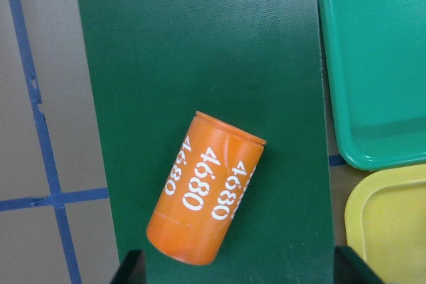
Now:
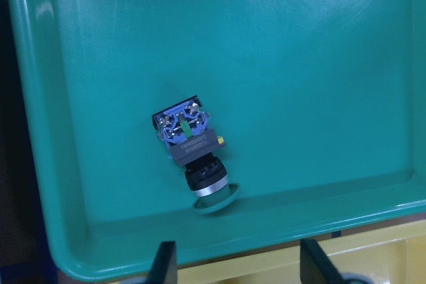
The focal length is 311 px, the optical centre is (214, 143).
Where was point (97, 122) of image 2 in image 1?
[360, 41]
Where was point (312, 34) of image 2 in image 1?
out of view
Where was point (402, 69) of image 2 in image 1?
out of view
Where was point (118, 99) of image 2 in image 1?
[377, 20]
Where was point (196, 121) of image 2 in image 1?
out of view
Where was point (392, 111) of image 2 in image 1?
out of view
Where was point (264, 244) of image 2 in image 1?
out of view
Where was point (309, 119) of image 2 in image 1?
out of view
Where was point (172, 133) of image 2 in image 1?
out of view
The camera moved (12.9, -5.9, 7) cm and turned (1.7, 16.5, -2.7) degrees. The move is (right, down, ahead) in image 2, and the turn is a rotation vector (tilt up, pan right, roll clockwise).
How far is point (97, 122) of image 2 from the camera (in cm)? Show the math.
Same point in image 1: (360, 41)
Lens distortion: small
With the camera's turn undone = (360, 41) rotated by (-1.7, -16.5, 2.7) degrees = (264, 64)
Parallax in x = 264 - 97 = 167 px
Pixels from centre = 264 - 214 = 50 px
Depth = (focal length × move right - pixels from centre × move ahead) / parallax = (311 × 12.9 - 50 × 7) / 167 = (4011.9 - 350) / 167 = 3661.9 / 167 = 21.9 cm
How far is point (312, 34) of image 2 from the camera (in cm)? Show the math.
Same point in image 1: out of view, so can't triangulate
Depth ≈ 25.4 cm
